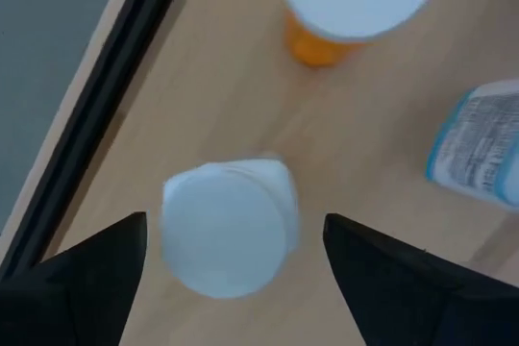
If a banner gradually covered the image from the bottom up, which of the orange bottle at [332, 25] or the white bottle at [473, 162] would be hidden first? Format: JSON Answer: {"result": "the white bottle"}
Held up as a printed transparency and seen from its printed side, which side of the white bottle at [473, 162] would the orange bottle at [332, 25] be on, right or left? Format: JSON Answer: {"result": "left"}
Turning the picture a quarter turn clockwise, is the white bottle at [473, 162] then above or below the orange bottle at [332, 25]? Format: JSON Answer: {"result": "below"}
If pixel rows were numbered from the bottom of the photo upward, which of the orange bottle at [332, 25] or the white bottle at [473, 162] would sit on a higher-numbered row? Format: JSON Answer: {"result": "the orange bottle"}
